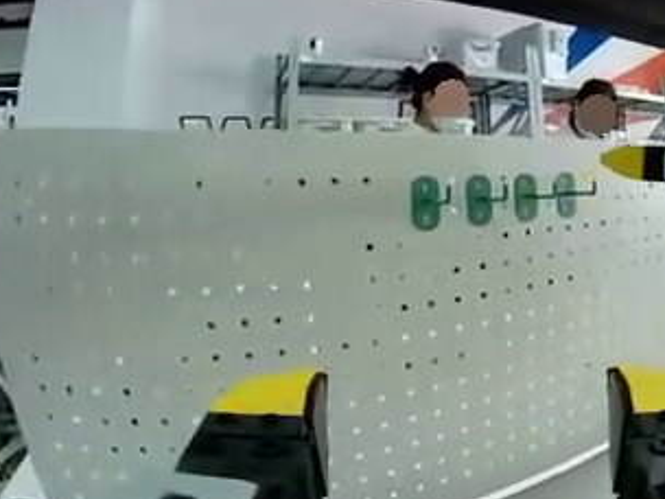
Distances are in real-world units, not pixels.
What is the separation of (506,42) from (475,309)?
2.96m

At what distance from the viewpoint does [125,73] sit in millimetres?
2351

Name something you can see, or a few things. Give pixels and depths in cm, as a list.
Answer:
- white perforated mounting plate (302, 322): 35.6 cm

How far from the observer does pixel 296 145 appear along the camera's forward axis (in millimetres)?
342

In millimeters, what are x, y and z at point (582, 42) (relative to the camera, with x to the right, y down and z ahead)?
(2176, -1813, 3366)

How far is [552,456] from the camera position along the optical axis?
1.418 ft

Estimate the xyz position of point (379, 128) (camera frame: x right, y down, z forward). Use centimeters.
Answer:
(23.8, -62.9, 235.1)

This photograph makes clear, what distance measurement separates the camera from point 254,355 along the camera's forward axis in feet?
1.15

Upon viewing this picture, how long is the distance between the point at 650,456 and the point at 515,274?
353mm

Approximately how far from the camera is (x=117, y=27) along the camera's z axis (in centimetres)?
227.9

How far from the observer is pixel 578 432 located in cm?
44.0

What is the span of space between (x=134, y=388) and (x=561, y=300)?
39.1 centimetres

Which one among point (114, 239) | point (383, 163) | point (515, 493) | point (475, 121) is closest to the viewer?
point (114, 239)

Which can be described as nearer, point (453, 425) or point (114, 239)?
point (114, 239)

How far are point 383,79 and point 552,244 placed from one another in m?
2.45

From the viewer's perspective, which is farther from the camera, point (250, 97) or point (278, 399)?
point (250, 97)

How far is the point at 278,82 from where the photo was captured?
273.4cm

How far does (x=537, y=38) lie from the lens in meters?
2.62
